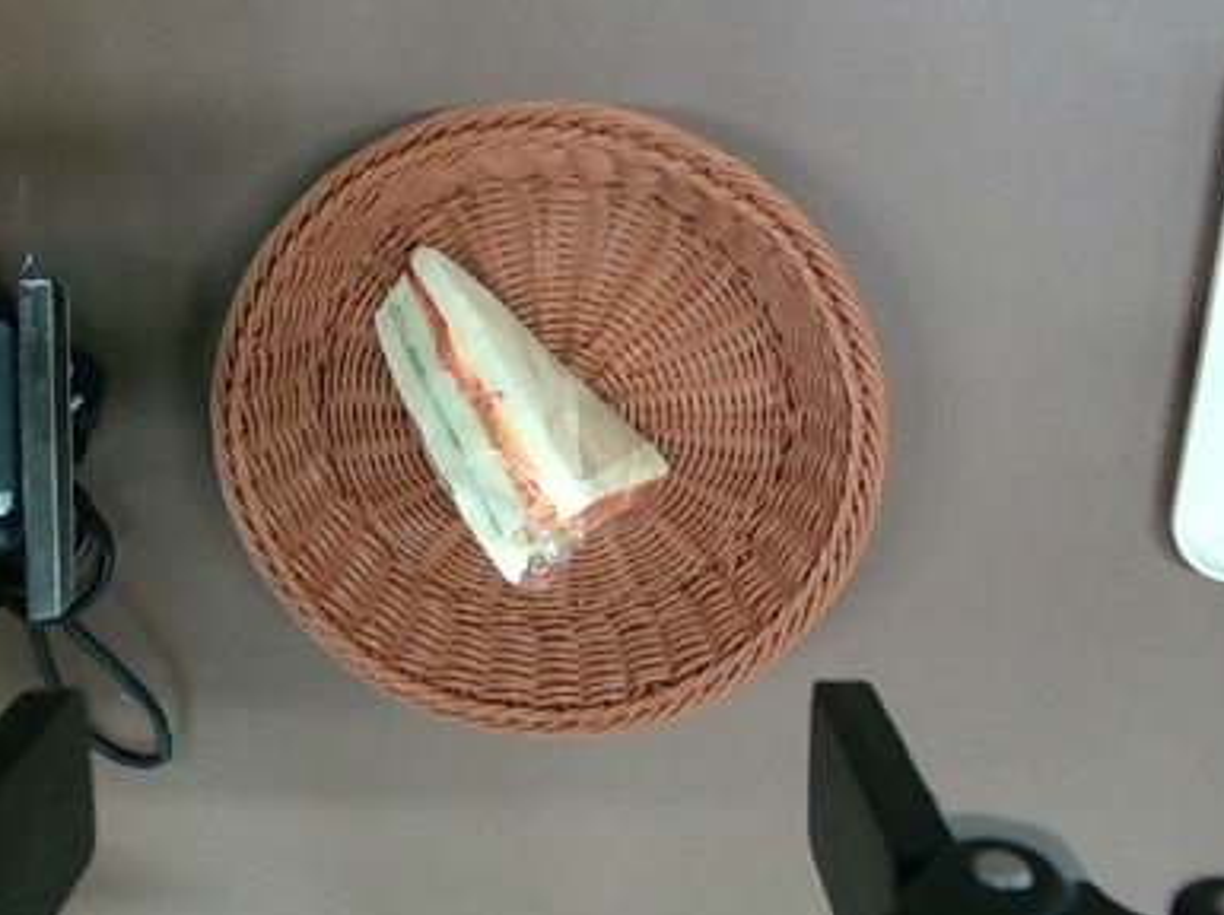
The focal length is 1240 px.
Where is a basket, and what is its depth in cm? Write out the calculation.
Location: (783, 465)
Opposite edges: (211, 419), (885, 419)
Size in the image = 885 - 211 = 674 px
True size ≈ 29.2 cm
Depth = focal length × true size / size in the image = 1240 × 29.2 / 674 = 53.7 cm
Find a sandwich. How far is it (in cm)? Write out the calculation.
Location: (513, 411)
Opposite edges: (432, 469), (549, 352)
Size in the image = √((549 - 432)² + (469 - 352)²) = 165 px
True size ≈ 6.9 cm
Depth = focal length × true size / size in the image = 1240 × 6.9 / 165 = 51.9 cm
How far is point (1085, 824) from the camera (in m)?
0.643
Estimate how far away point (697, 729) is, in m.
0.636
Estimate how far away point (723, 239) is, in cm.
54.5
